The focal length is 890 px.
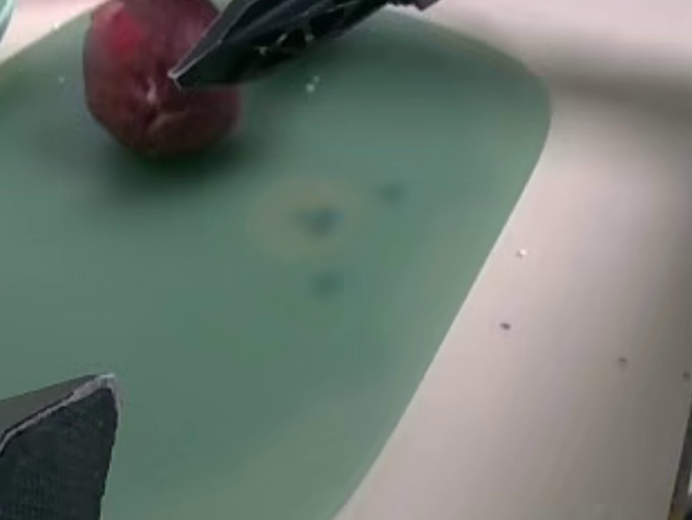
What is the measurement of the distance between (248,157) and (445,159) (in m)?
0.072

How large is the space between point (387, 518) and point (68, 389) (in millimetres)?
137

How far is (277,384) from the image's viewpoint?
0.791ft

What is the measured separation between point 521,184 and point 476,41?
0.349 ft

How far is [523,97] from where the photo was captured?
37.0 centimetres

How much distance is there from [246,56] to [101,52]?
0.154 ft

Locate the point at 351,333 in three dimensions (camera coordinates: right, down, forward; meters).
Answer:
(0.002, 0.022, 0.259)

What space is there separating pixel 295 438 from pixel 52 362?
7.1cm

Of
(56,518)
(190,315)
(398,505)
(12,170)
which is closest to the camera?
(56,518)

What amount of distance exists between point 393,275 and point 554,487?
0.087 meters

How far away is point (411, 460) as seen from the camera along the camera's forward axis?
226mm

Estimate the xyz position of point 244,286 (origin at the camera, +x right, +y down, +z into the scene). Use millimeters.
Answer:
(-31, 8, 269)

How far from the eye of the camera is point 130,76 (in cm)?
28.0

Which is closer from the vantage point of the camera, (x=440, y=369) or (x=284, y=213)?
(x=440, y=369)

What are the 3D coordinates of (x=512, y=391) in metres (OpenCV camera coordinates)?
(0.047, 0.037, 0.247)

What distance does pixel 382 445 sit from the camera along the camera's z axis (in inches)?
9.02

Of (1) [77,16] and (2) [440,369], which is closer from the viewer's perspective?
(2) [440,369]

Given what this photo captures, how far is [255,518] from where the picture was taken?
0.208 metres

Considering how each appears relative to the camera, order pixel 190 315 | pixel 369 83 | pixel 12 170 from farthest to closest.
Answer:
pixel 369 83 > pixel 12 170 > pixel 190 315

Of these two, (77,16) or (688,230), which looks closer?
(688,230)

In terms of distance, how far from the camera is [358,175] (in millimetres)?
317

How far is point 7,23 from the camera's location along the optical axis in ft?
1.159

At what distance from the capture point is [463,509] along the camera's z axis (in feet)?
0.709
